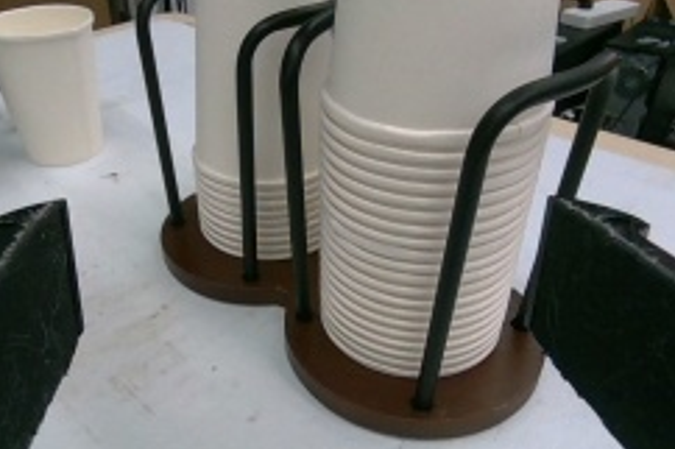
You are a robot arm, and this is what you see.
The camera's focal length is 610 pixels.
What's the minimum gripper opening that fits around the cup at (32, 37)?
Approximately 6.1cm.
What is the maximum extent of the cup at (32, 37)?
Approximately 11.0cm.
Please tell me the depth of the cup at (32, 37) as seen from the camera.
Approximately 35.7cm.
